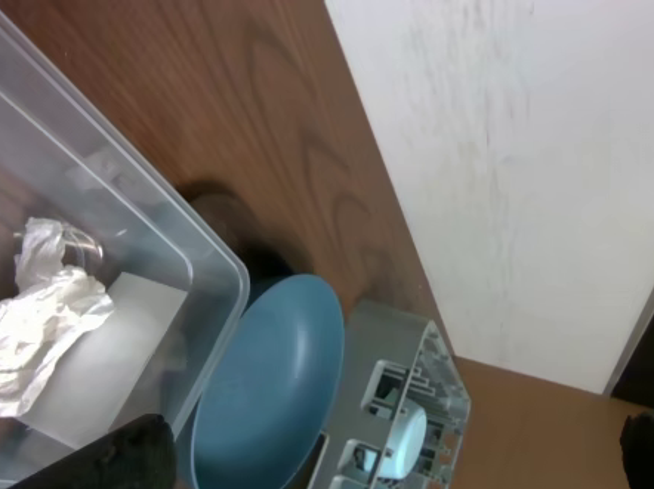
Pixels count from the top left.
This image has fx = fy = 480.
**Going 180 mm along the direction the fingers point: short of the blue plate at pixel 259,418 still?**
Yep

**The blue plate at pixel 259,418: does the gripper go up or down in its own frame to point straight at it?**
Down

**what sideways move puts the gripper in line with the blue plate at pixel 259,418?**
Left: 12.8 cm

